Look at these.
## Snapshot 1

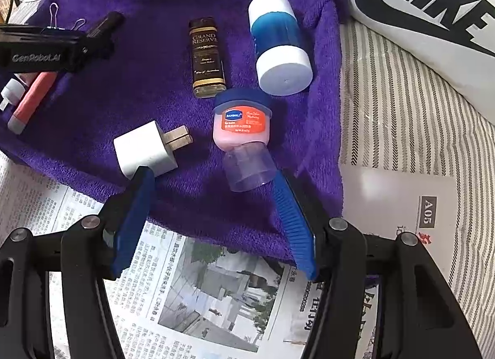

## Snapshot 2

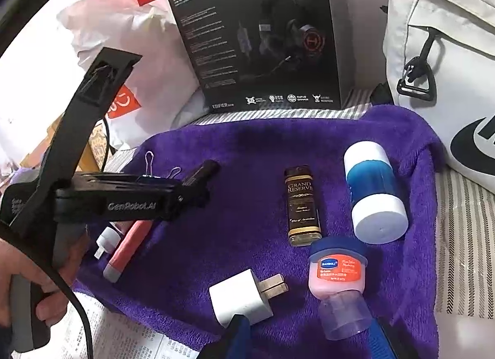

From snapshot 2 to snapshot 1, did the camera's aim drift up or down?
down
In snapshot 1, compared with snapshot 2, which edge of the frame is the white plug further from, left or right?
right
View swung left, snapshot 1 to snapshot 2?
yes
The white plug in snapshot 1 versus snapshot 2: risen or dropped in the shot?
risen
